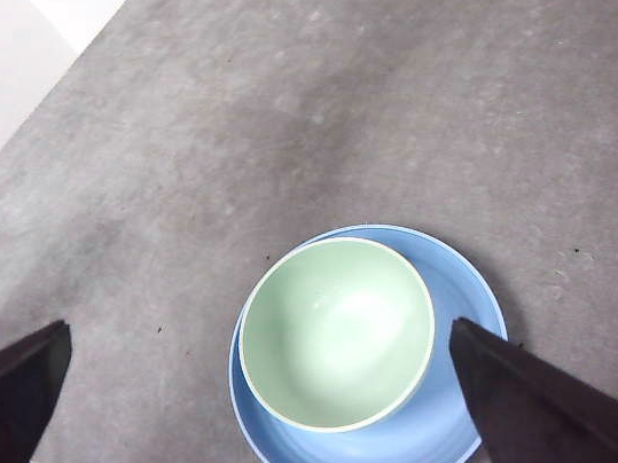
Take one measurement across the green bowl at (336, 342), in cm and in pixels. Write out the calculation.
Real size: about 13.2 cm
Edges: (337, 238), (337, 431)
Apparent size = 431 - 238 = 193 px
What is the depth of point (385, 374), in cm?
36.8
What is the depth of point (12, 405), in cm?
9.8
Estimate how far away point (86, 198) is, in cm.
64.8
